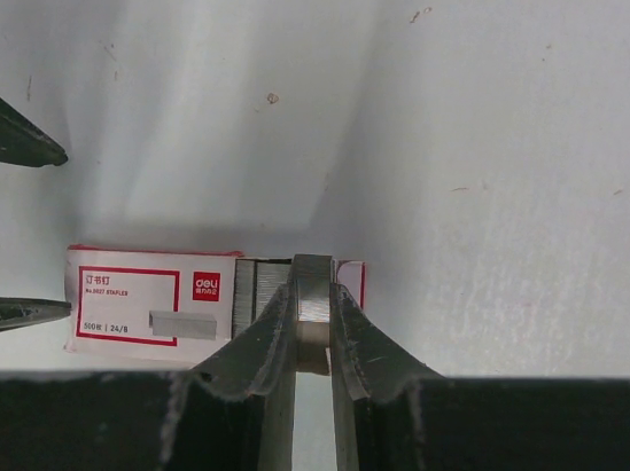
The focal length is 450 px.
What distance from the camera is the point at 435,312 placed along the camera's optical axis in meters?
0.150

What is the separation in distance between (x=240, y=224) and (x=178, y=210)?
0.082ft

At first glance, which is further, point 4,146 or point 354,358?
point 4,146

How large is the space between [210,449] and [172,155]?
0.143 meters

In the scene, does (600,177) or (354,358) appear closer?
(354,358)

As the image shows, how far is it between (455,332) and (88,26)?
180 millimetres

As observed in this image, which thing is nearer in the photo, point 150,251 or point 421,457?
point 421,457

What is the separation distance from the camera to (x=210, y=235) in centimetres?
16.6

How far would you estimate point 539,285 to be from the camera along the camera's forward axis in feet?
0.471

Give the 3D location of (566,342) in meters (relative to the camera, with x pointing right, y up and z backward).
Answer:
(0.081, -0.034, -0.141)

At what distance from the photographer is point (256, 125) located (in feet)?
0.536

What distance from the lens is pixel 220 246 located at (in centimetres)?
16.5

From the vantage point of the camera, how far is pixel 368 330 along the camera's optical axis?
0.333 ft

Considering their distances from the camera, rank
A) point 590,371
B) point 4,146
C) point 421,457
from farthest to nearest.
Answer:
1. point 4,146
2. point 590,371
3. point 421,457

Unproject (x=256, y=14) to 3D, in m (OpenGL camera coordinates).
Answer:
(-0.021, 0.080, -0.164)

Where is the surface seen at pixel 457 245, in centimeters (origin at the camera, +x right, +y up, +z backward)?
(4.7, -0.3, -14.9)

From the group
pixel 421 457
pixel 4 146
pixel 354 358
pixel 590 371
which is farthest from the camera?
pixel 4 146

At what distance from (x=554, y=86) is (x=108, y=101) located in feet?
0.527

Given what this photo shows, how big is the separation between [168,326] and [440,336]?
94mm

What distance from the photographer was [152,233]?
0.560ft

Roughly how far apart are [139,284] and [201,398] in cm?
13.3

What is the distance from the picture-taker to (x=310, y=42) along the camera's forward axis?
6.30 inches

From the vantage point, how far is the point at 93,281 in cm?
16.5
